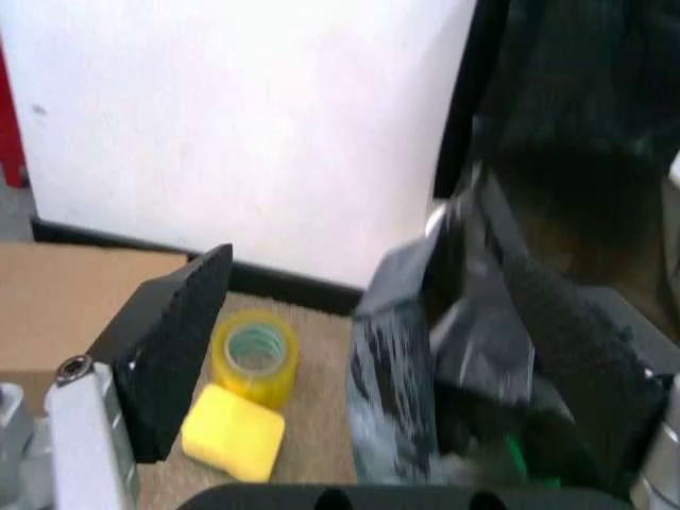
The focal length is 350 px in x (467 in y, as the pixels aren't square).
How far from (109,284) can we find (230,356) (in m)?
0.191

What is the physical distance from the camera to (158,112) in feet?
1.646

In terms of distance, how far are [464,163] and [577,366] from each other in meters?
0.445

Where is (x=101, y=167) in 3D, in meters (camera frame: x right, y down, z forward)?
(-0.374, -0.107, 0.533)

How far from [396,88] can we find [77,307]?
19.22 inches

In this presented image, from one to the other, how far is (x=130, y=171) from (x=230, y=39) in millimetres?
229

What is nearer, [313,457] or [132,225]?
[313,457]

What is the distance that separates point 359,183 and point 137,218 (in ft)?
1.219

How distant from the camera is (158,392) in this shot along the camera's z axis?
0.262 feet

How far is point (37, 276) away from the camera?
0.463 metres

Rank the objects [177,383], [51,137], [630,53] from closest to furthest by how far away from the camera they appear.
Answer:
[177,383] → [630,53] → [51,137]

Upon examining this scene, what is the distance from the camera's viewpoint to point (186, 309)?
0.092 meters

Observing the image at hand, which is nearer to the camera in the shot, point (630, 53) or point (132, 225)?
point (630, 53)

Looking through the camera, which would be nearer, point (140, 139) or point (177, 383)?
point (177, 383)

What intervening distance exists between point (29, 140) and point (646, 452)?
0.718 metres

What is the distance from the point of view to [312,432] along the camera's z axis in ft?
1.554

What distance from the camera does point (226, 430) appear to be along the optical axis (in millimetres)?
415

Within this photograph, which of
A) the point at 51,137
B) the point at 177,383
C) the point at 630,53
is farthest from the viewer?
the point at 51,137

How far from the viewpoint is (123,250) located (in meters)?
0.586

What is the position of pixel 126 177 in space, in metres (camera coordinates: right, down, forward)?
(-0.337, -0.095, 0.540)

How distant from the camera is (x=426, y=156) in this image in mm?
529

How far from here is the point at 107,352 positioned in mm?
74

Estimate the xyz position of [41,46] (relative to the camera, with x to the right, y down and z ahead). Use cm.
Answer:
(-41.0, -21.9, 46.6)
